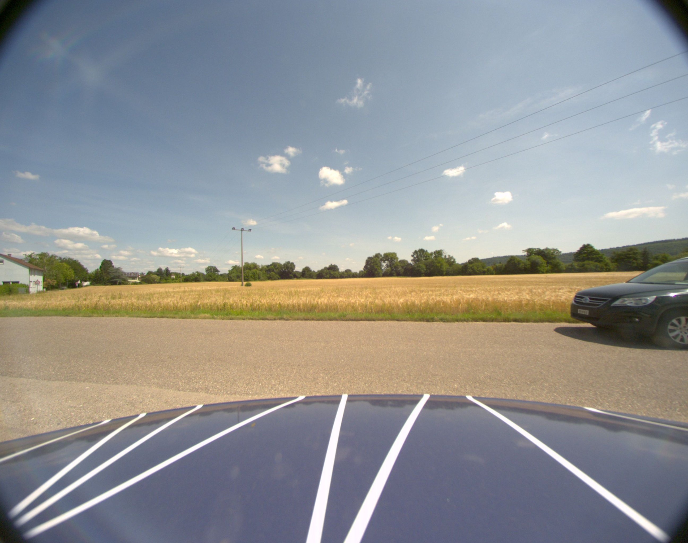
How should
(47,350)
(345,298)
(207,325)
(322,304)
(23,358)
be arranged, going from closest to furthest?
(23,358)
(47,350)
(207,325)
(322,304)
(345,298)

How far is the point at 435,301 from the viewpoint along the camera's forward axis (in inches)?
377

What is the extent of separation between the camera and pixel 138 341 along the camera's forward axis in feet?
20.6

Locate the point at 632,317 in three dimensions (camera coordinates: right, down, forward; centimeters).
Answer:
(565, 85, 475)

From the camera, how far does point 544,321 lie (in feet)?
22.9

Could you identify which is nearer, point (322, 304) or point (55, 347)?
point (55, 347)

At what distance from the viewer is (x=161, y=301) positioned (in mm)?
12166

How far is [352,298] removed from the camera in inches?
439

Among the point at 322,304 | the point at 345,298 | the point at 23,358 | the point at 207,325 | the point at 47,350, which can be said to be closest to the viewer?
the point at 23,358

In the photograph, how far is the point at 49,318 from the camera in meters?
11.1

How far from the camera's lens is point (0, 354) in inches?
216

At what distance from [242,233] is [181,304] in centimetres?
4391

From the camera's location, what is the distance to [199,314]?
9722 mm

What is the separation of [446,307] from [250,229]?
168 ft

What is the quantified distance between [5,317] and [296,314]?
15014 millimetres

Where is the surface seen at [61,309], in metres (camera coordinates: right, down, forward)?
(-15.67, 1.96, 13.32)

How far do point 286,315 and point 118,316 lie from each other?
309 inches

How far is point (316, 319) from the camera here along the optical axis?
8.19 metres

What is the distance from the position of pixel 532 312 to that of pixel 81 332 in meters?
14.6

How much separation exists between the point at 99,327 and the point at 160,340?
386cm

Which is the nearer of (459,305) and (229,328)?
(229,328)

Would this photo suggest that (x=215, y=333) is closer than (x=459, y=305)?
Yes

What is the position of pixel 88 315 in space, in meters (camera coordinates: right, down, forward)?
(-11.79, 1.89, 11.08)
